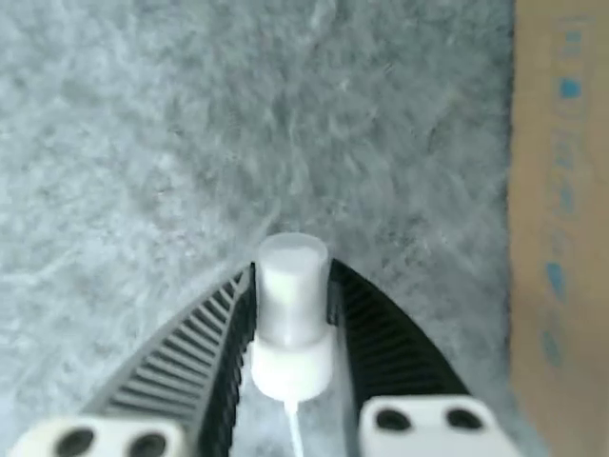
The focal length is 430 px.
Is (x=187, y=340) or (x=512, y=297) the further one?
(x=512, y=297)

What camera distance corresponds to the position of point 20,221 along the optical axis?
0.128 meters

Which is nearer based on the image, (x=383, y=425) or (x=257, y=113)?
(x=383, y=425)

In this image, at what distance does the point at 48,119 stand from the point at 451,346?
0.458 feet

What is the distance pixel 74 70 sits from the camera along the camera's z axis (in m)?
0.113

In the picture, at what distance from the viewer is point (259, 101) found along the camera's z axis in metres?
0.115

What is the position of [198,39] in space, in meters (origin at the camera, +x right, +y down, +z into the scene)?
(-0.027, -0.049, 0.110)

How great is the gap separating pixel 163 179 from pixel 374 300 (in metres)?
0.068

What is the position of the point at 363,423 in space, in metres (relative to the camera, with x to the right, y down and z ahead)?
(0.010, 0.032, 0.073)

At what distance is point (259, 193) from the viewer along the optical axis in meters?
0.123

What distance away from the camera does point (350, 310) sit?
0.108m

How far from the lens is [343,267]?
0.125m

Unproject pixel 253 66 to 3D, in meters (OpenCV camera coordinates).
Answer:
(-0.013, -0.043, 0.112)

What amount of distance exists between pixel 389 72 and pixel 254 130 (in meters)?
0.039

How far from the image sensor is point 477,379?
15.0cm

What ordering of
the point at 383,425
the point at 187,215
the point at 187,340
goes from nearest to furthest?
the point at 383,425, the point at 187,340, the point at 187,215

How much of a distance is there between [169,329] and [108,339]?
0.188 feet

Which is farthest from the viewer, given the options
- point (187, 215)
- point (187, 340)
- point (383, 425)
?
point (187, 215)

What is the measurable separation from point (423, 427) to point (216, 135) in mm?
87

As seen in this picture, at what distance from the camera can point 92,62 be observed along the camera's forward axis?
0.112m

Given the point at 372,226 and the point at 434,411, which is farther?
the point at 372,226

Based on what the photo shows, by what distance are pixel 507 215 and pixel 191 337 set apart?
0.093 meters

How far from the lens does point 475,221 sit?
126mm
